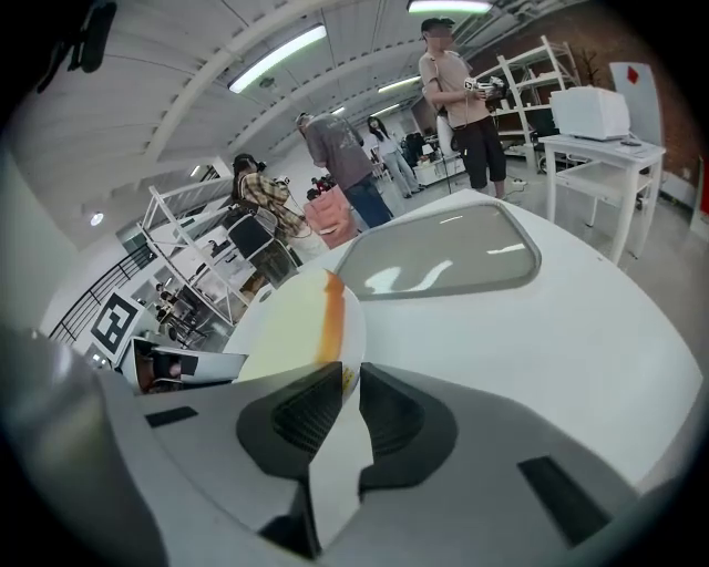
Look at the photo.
Q1. Quick one: the surface at (506, 292) or the surface at (471, 276), which is farther out from the camera? Reply in plain English.
A1. The farther one is the surface at (471, 276).

Q2. Say the depth of the surface at (224, 161). Reply in plain English.
A2. Looks like 94.4 in.

Q3. Where along the depth axis is the surface at (271, 238), counting from the camera? Reply in plain English.
A3. It's 16.4 in away.

Q4. Need to know the nearer one: the surface at (237, 329) or the surface at (347, 223). Reply in plain English.
A4. The closer one is the surface at (237, 329).

Q5. Estimate how far from the lens the surface at (253, 257) is. Reply in plain English.
A5. 15.4 in from the camera.

Q6. If you measured straight from the surface at (471, 276) to the surface at (271, 238) with a ruler, what would you get? Reply in plain English.
A6. ~17.7 in

